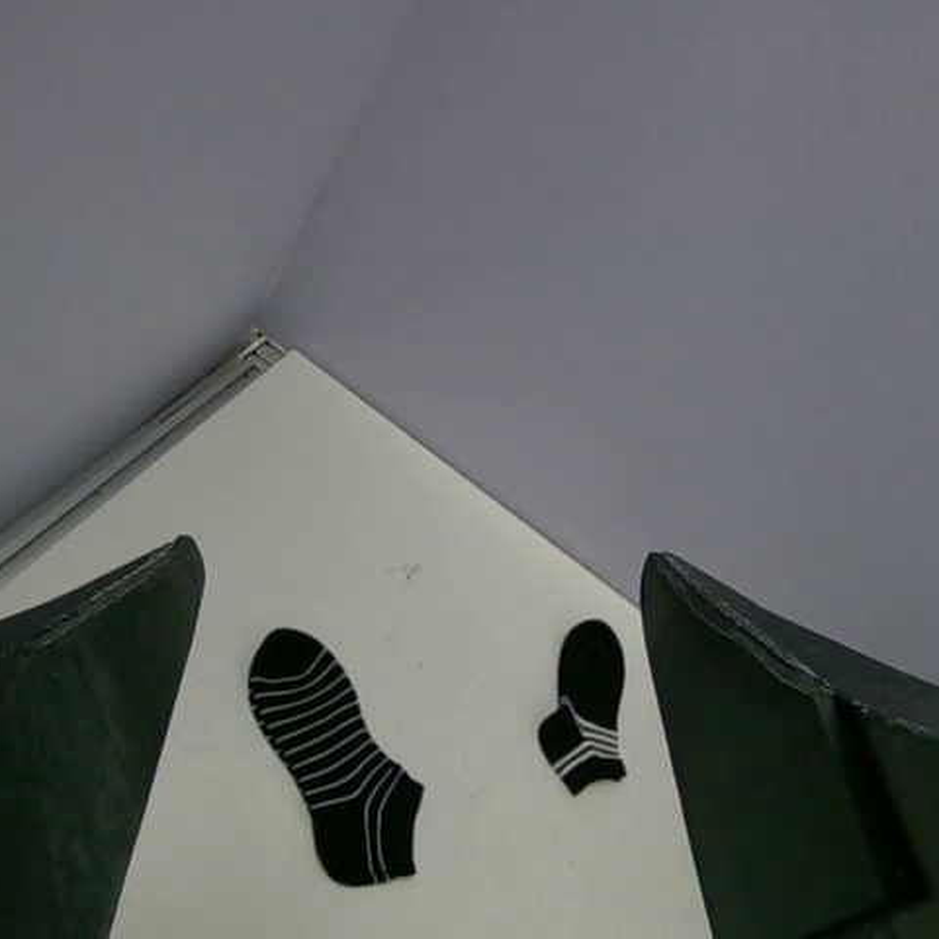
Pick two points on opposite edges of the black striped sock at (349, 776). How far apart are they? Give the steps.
Actual size: about 20.3 cm
Edge pixels: (283, 631), (395, 876)
Size in pixels = sqrt((395 - 283)^2 + (876 - 631)^2) = 269 px
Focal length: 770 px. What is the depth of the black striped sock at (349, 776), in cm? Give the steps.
Depth = focal length * actual size / size in pixels = 770 * 20.3 / 269 = 58.1 cm
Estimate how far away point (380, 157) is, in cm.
73.7
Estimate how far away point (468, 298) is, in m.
0.782
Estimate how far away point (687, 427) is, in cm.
77.4
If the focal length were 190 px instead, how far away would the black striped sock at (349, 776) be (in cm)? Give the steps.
Depth = focal length * actual size / size in pixels = 190 * 20.3 / 269 = 14.3 cm
